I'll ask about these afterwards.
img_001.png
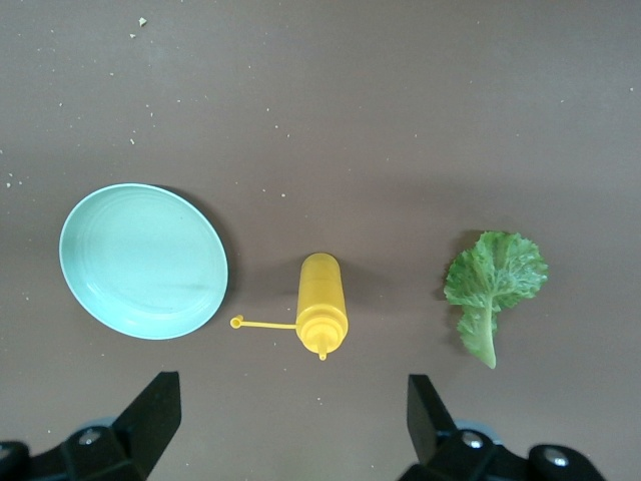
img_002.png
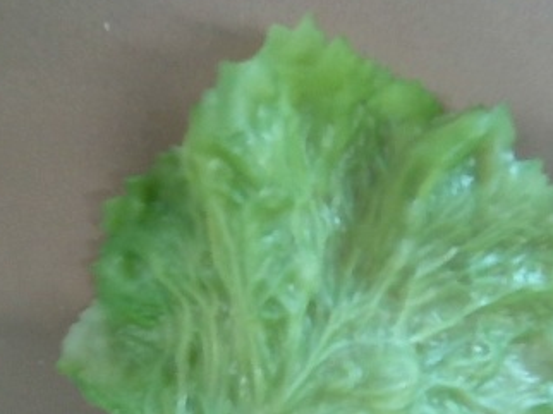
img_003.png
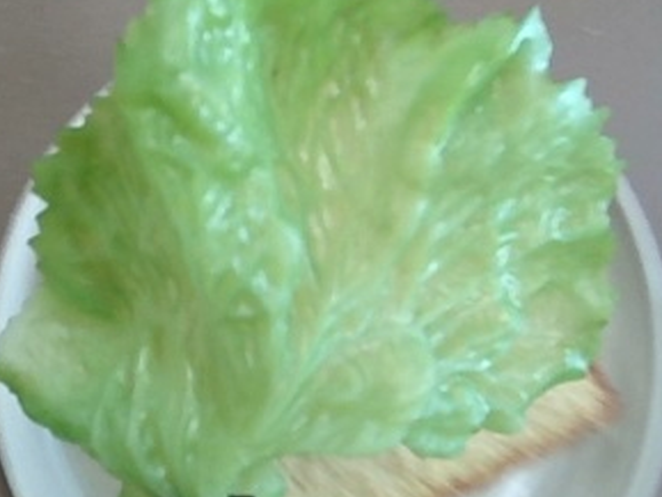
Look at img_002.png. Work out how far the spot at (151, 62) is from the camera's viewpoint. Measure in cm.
Around 14.5 centimetres

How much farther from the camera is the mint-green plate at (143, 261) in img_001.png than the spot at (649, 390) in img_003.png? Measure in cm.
20.0 centimetres

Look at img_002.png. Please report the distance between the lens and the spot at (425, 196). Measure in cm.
Around 13.6 centimetres

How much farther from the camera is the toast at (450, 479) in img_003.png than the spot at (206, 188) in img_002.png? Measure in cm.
12.3 centimetres

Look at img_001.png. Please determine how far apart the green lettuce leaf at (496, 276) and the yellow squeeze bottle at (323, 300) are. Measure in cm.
Around 23.0 centimetres

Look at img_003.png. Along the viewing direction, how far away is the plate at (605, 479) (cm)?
Around 27.3 centimetres

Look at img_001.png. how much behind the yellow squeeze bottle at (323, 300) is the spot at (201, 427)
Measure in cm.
Around 20.6 centimetres

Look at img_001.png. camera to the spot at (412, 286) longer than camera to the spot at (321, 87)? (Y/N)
Y

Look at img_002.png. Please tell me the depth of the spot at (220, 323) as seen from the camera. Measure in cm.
Around 14.1 centimetres

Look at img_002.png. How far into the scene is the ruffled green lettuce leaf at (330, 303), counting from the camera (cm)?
Around 13.9 centimetres

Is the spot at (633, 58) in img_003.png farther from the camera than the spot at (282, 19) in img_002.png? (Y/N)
Y

